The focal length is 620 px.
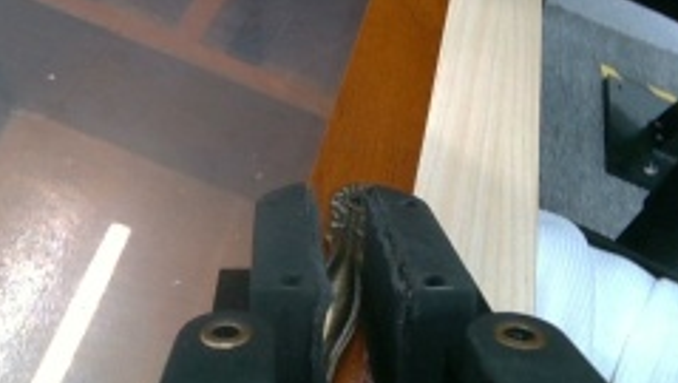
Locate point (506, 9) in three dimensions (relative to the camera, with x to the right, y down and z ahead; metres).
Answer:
(0.083, -0.092, 0.321)

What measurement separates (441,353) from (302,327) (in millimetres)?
18

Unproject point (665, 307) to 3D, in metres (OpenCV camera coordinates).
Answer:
(0.163, 0.059, 0.325)

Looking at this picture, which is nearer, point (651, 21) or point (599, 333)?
point (599, 333)

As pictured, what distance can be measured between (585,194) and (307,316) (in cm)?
135.4

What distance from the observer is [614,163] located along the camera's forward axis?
4.604 ft

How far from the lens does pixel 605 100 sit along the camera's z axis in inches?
60.01

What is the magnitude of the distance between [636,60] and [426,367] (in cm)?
180.9

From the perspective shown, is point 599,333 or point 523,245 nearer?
point 523,245

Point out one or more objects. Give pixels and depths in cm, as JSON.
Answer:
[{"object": "white sleeve", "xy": [670, 356], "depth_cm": 30.8}]

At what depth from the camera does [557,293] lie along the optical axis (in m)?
0.31

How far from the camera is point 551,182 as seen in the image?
1315 millimetres

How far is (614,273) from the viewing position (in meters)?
0.33

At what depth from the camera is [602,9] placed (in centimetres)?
170.1

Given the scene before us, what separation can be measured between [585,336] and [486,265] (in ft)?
0.35

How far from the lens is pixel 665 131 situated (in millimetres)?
1446

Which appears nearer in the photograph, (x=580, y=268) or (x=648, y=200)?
(x=580, y=268)

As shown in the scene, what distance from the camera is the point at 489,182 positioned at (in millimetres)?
252
